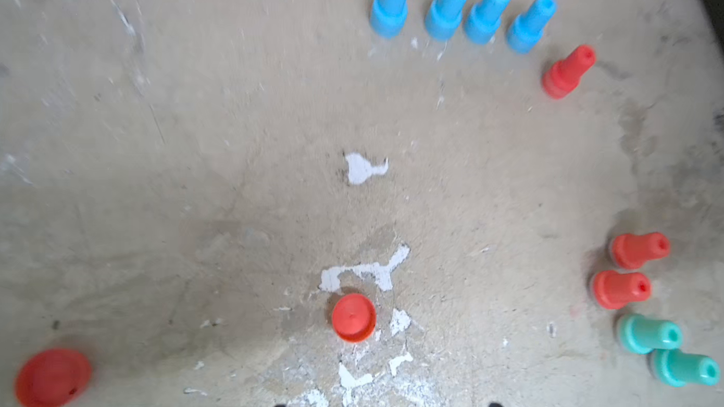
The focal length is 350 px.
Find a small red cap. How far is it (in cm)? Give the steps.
Position in the image: (353, 317)
Edge pixels: (331, 318), (376, 318)
Size in pixels = 376 - 331 = 45 px
True size ≈ 2.7 cm
Distance = focal length · true size / size in pixels = 350 · 2.7 / 45 = 21.0 cm
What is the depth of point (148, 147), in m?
0.207
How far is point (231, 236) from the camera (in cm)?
20.7
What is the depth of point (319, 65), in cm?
24.9
